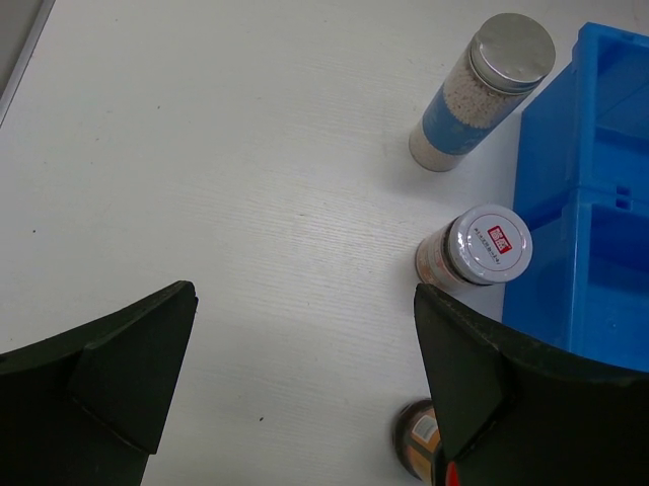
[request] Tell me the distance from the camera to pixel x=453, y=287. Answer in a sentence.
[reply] In this image, the depth of pixel x=453, y=287 is roughly 13 inches.
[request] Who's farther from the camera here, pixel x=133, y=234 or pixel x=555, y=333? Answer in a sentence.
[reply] Between pixel x=133, y=234 and pixel x=555, y=333, the greater distance from the camera belongs to pixel x=133, y=234.
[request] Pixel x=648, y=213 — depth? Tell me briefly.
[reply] The distance from the camera to pixel x=648, y=213 is 12 inches.
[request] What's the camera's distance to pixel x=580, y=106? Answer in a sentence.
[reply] The distance from the camera to pixel x=580, y=106 comes out to 12 inches.
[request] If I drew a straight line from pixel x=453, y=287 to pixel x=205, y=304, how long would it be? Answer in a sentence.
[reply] A straight line from pixel x=453, y=287 to pixel x=205, y=304 would be 9 inches long.
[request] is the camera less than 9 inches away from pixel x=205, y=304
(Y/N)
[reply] N
